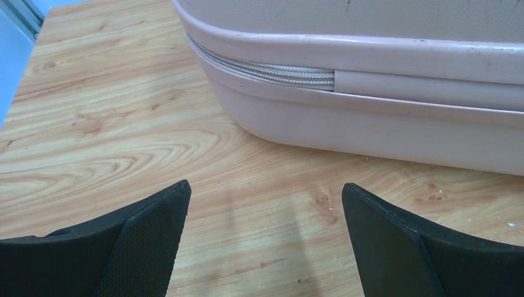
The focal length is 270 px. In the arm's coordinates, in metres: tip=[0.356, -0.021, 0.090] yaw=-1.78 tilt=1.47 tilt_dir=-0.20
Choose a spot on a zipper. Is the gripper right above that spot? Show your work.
Zipper: pixel (308, 77)
Spot straight below the gripper: (277, 228)
Gap right in the picture ≈ 0.026 m
Gap up in the picture ≈ 0.040 m
Picture right, in the arm's axes = (cos(yaw), sin(yaw)) = (cos(-1.78), sin(-1.78)) = (-0.208, -0.978)
Picture up, in the arm's axes = (-sin(yaw), cos(yaw)) = (0.978, -0.208)
Move = gap right * picture right + gap up * picture up = 0.026 * (-0.208, -0.978) + 0.040 * (0.978, -0.208) = (0.034, -0.034) m
Goal = tip + move = (0.356, -0.021) + (0.034, -0.034) = (0.390, -0.055) m
Length of the move = sqrt(0.034^2 + (-0.034)^2) = 0.048 m
Lined up (within 0.02 m)? 0.048 >= 0.02, so no
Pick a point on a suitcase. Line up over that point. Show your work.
Suitcase: pixel (382, 78)
Spot straight below the gripper: (277, 228)
Gap right in the picture ≈ 0.061 m
Gap up in the picture ≈ 0.033 m
Picture right, in the arm's axes = (cos(yaw), sin(yaw)) = (cos(-1.78), sin(-1.78)) = (-0.208, -0.978)
Picture up, in the arm's axes = (-sin(yaw), cos(yaw)) = (0.978, -0.208)
Move = gap right * picture right + gap up * picture up = 0.061 * (-0.208, -0.978) + 0.033 * (0.978, -0.208) = (0.020, -0.067) m
Goal = tip + move = (0.356, -0.021) + (0.020, -0.067) = (0.376, -0.088) m
Length of the move = sqrt(0.020^2 + (-0.067)^2) = 0.070 m
Already lined up (within 0.02 m)? 0.070 >= 0.02, so no
